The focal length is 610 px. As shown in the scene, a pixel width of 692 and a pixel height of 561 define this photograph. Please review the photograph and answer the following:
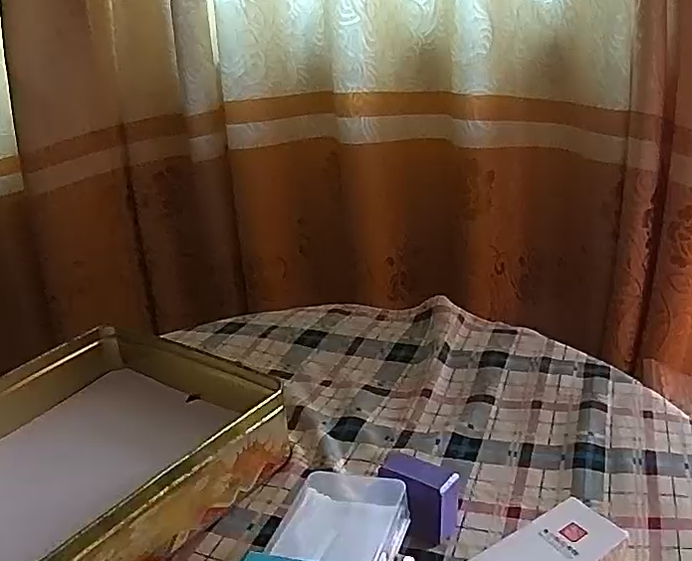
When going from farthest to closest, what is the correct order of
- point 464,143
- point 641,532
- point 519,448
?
point 464,143 → point 519,448 → point 641,532

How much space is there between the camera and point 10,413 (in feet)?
1.303

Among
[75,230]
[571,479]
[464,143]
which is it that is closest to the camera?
[571,479]

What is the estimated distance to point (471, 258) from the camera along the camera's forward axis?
745 mm

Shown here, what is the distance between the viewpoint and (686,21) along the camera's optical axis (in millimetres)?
555

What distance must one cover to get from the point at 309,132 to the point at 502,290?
324 millimetres

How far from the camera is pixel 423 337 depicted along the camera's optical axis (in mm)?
502

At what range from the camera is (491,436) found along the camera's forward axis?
1.246 feet

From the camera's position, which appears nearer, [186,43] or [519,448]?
[519,448]

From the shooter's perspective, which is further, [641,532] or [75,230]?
[75,230]

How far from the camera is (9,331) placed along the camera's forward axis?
41.18 inches

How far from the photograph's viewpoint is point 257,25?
73.7 centimetres

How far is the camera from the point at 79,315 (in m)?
0.861

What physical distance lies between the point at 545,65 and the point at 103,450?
66.2 cm

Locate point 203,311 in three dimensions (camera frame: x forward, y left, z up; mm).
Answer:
(923, 217, -43)

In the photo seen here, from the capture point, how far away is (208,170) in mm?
812

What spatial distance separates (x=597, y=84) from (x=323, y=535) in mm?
610

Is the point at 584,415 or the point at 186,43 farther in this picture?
the point at 186,43

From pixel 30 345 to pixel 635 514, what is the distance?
1.053m

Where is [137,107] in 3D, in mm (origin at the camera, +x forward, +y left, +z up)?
(836, 297, 265)

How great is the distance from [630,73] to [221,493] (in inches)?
23.75

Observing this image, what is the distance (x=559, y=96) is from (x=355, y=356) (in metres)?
0.453

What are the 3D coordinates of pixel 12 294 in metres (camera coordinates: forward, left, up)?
(0.999, 0.602, 0.006)
